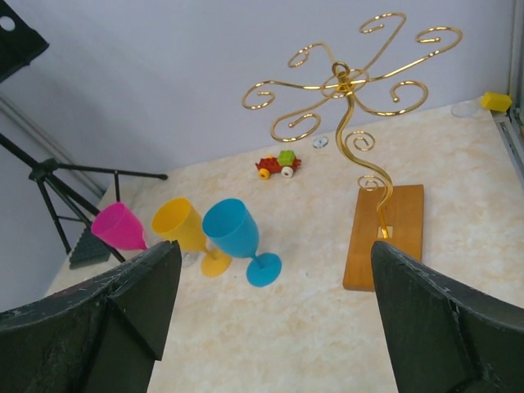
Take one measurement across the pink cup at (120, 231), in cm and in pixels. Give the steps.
Actual size ≈ 7.6 cm
Edges: (111, 246), (133, 214)
Size in the image = √((133 − 111)² + (246 − 214)²) = 39 px
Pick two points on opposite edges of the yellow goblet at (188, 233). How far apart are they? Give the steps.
Actual size ≈ 18.4 cm
Edges: (161, 206), (225, 269)
Size in the image = √((225 − 161)² + (269 − 206)²) = 90 px
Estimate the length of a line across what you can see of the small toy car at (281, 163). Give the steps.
Actual size ≈ 11.4 cm
Edges: (255, 166), (300, 162)
Size in the image = √((300 − 255)² + (166 − 162)²) = 45 px
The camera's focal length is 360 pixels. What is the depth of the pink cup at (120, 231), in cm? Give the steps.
Depth = focal length × actual size ÷ size in the image = 360 × 7.6 ÷ 39 = 70.2 cm
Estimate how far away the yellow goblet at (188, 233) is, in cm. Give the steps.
Depth = focal length × actual size ÷ size in the image = 360 × 18.4 ÷ 90 = 73.6 cm
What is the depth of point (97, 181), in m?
1.158
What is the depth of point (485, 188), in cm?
62.0
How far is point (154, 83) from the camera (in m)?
0.856
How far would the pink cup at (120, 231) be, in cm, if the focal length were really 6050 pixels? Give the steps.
Depth = focal length × actual size ÷ size in the image = 6050 × 7.6 ÷ 39 = 1179.0 cm
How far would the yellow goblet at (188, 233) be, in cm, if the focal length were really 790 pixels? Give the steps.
Depth = focal length × actual size ÷ size in the image = 790 × 18.4 ÷ 90 = 161.5 cm
